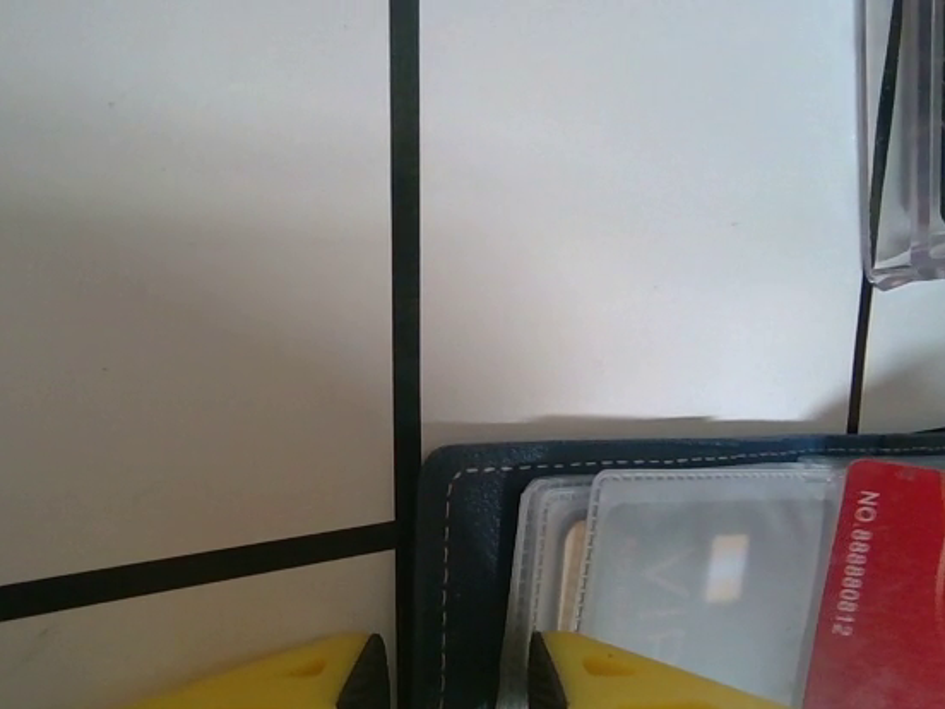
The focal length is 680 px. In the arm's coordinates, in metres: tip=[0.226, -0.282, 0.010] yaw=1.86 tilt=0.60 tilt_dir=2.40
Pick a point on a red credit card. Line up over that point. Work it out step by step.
Red credit card: at (903, 663)
Spot straight below the gripper: (455, 661)
Gap right in the image ≈ 0.080 m
Gap up in the image ≈ -0.014 m
Image right, in the arm's axes = (cos(yaw), sin(yaw)) = (cos(1.86), sin(1.86)) = (-0.285, 0.958)
Image up, in the arm's axes = (-sin(yaw), cos(yaw)) = (-0.958, -0.285)
Move = gap right × image right + gap up × image up = 0.080 × (-0.285, 0.958) + (-0.014) × (-0.958, -0.285) = (-0.009, 0.081) m
Goal = tip + move = (0.226, -0.282) + (-0.009, 0.081) = (0.217, -0.201) m
Distance to move = √((-0.009)² + 0.081²) = 0.081 m
Lined up to begin with (within 0.02 m)? 0.081 ≥ 0.02, so no
